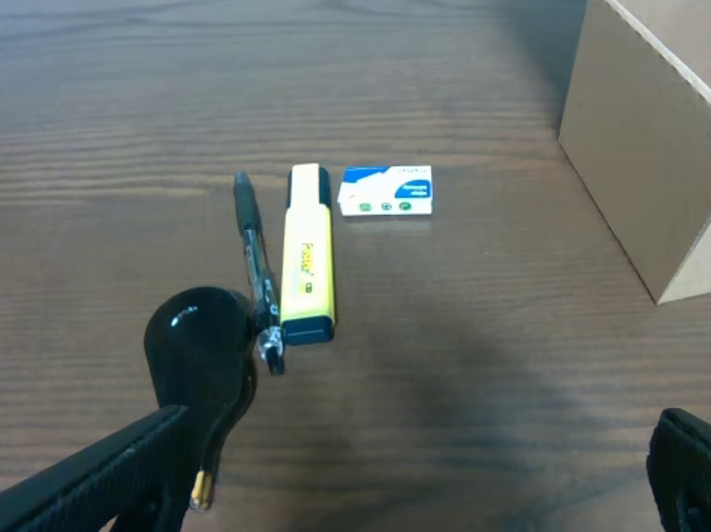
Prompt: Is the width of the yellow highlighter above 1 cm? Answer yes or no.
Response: yes

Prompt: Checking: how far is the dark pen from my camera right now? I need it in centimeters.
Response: 23.3 cm

